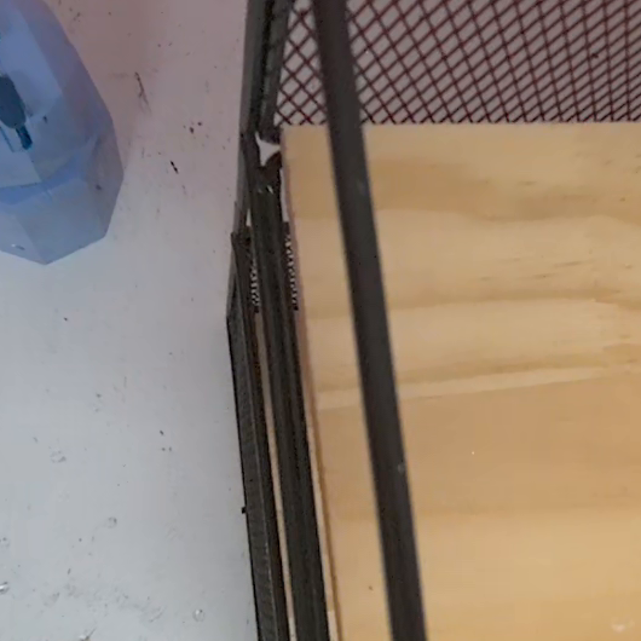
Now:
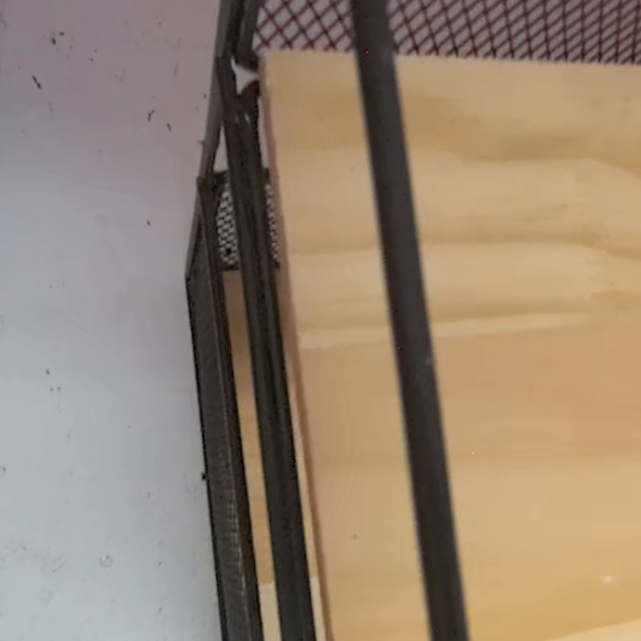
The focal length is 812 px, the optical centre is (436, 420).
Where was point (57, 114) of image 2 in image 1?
[189, 196]
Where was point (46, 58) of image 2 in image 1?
[184, 145]
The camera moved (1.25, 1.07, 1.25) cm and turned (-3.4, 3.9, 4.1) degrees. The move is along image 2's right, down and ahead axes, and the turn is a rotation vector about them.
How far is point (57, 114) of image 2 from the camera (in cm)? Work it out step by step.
Match in image 1: (189, 196)
Lens distortion: small, but non-square pixels can throw off triangulation
Estimated depth ≈ 29.5 cm
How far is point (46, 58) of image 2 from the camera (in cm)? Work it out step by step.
Match in image 1: (184, 145)
Lens distortion: small, but non-square pixels can throw off triangulation
Estimated depth ≈ 29.5 cm
